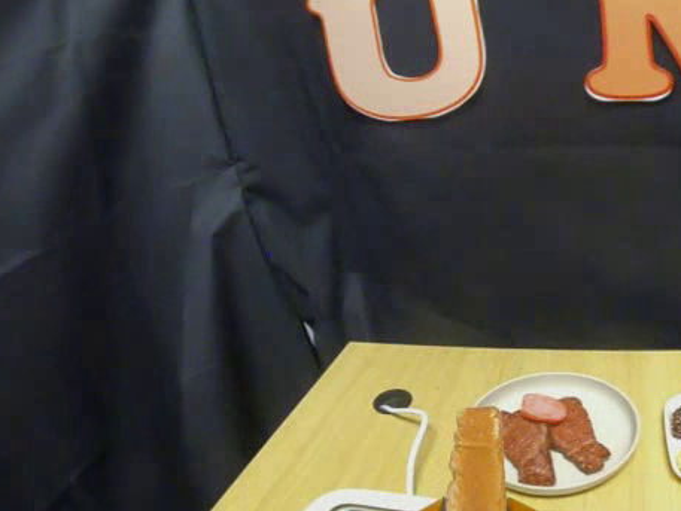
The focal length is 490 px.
In the depth comparison of the surface at (85, 255) and the round white plate @ (613, 411), the closer one is the round white plate @ (613, 411).
In this image, the depth of the surface at (665, 8) is roughly 451 mm.
The z-distance from the camera to the surface at (476, 231) is 774 mm.
The estimated depth of the surface at (449, 191) from the camera is 771 mm.
Relative to the camera, the surface at (367, 84) sits at a depth of 760 mm.
